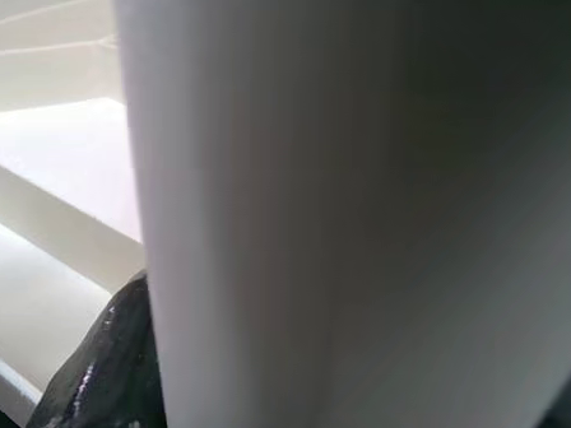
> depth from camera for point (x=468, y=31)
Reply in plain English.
It's 0.044 m away.
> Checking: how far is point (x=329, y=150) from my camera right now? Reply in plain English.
Roughly 0.049 m.
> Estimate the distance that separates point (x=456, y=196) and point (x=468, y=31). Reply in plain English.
It's about 0.015 m.
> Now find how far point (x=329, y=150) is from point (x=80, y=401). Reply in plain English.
Straight line: 0.040 m.
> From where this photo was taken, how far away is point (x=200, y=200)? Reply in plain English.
Maybe 0.056 m.
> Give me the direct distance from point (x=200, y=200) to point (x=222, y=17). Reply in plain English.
Around 0.019 m.
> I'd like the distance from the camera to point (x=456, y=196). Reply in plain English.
Somewhere near 0.051 m.
